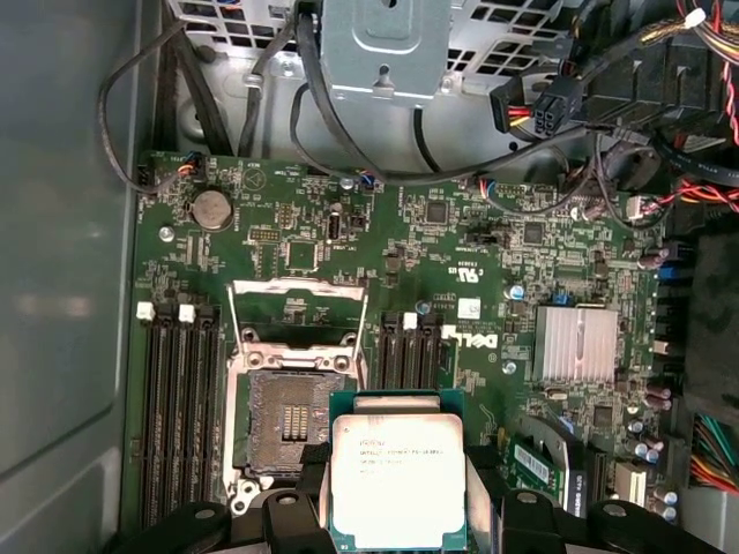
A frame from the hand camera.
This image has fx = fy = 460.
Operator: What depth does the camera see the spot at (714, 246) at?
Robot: approx. 23.7 centimetres
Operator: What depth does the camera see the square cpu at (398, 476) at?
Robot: approx. 14.2 centimetres
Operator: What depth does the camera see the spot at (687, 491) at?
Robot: approx. 27.0 centimetres
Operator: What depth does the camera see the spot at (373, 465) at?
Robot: approx. 14.2 centimetres
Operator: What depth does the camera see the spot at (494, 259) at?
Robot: approx. 26.3 centimetres
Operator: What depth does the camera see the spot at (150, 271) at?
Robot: approx. 24.2 centimetres
